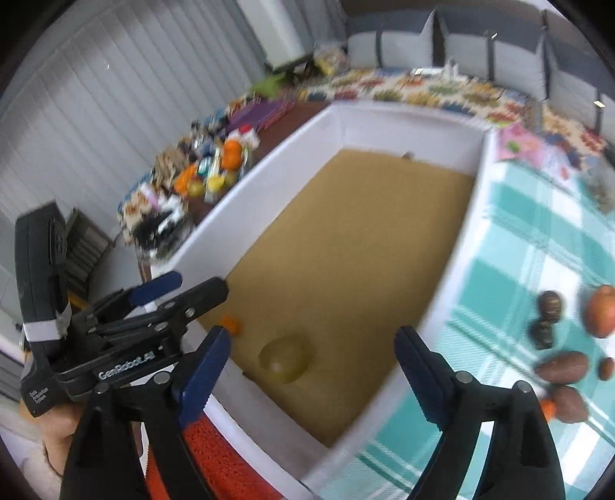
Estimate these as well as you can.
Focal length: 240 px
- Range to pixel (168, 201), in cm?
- 67.3 cm
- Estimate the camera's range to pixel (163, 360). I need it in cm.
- 9.3 cm
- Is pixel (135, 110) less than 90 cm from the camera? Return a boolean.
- false
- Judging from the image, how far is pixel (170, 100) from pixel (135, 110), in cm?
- 40.6 cm
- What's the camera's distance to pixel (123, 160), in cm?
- 172.8 cm
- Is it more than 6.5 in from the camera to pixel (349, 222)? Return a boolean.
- true
